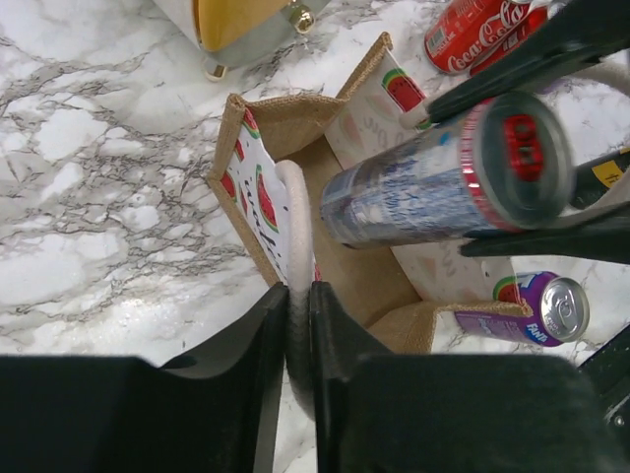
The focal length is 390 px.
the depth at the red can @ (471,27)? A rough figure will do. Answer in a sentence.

The depth is 39 cm.

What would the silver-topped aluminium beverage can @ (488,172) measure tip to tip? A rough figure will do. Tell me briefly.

About 12 cm, I think.

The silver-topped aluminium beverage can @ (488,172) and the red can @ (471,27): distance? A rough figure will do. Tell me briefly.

Best guess: 34 cm.

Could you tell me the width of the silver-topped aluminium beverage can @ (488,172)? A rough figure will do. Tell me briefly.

Roughly 5 cm.

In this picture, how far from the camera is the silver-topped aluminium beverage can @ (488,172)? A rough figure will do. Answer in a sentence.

I'd estimate 13 cm.

